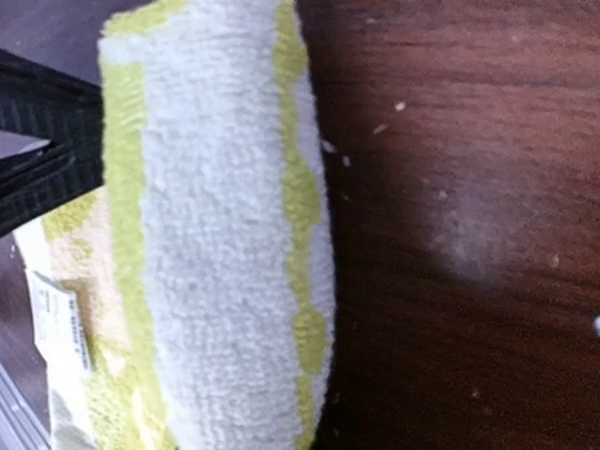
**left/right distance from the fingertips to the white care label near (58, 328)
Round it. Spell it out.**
Six centimetres left.

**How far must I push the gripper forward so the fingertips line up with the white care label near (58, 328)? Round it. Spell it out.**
Four centimetres.

